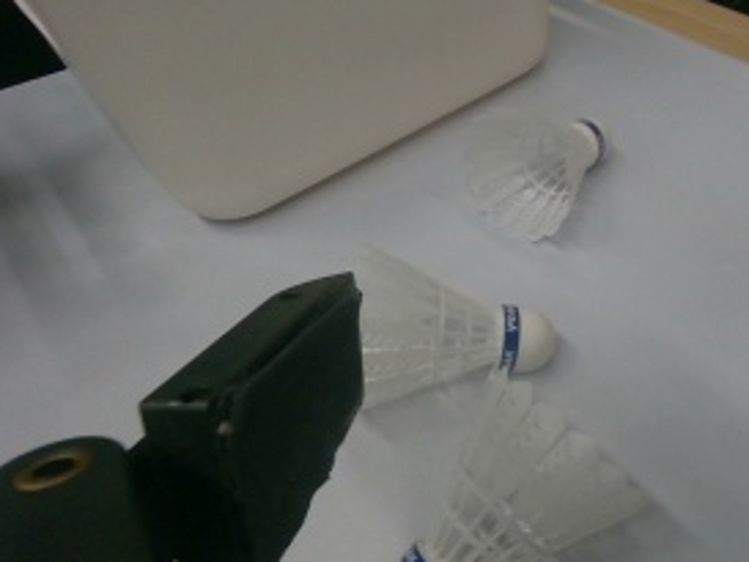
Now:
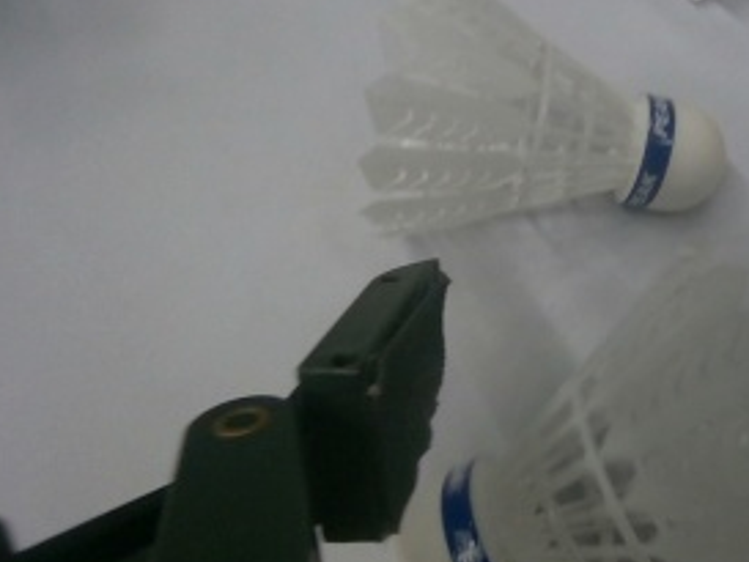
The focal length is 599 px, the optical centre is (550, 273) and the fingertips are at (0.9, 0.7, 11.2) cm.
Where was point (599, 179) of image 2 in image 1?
[481, 358]
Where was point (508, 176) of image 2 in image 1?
[425, 363]
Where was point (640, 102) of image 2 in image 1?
[499, 310]
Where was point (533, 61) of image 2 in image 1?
[433, 297]
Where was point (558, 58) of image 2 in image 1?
[447, 293]
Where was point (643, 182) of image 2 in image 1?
[506, 355]
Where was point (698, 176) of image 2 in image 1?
[538, 347]
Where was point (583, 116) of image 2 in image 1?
[466, 323]
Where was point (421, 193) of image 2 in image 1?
[375, 378]
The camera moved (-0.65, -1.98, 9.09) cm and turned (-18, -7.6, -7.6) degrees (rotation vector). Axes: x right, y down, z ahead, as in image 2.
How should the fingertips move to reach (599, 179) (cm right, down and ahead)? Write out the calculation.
Match in image 1: (481, 358)
Lens distortion: small
Corrected for the turn = (481, 358) rotated by (18, 7.6, 7.6) degrees = (563, 164)
Disparity in x = 563 − 599 = -36 px
Pixels from centre = 563 − 550 = 13 px
Depth = (focal length × move right − pixels from centre × move ahead) / disparity = (599 × (-0.65) − 13 × 9.09) / (-36) = (-389.35 − 118.17) / (-36) = -507.52 / (-36) = 14.1 cm
Right of the camera = (x − centre x) × depth / focal length = (599 − 550) × 14.1 / 599 = 1.2 cm
Down from the camera = (y − centre y) × depth / focal length = (179 − 273) × 14.1 / 599 = -2.2 cm
Offset = (right, down, depth) − fingertips = (1.2, -2.2, 14.1) − (0.9, 0.7, 11.2) = (0.3, -2.9, 2.9) cm
Between the fingers? no
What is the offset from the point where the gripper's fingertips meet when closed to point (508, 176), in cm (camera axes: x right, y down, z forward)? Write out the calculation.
Match in image 1: (425, 363)
Lens distortion: small, but there's too little parallax to triangulate reliably
Depth by eye ≈ 12.4 cm
Right of the camera = (x − centre x) × depth / focal length = (508 − 550) × 12.4 / 599 = -0.9 cm
Down from the camera = (y − centre y) × depth / focal length = (176 − 273) × 12.4 / 599 = -2.0 cm
Offset = (right, down, depth) − fingertips = (-0.9, -2.0, 12.4) − (0.9, 0.7, 11.2) = (-1.8, -2.7, 1.2) cm
Between the fingers? no
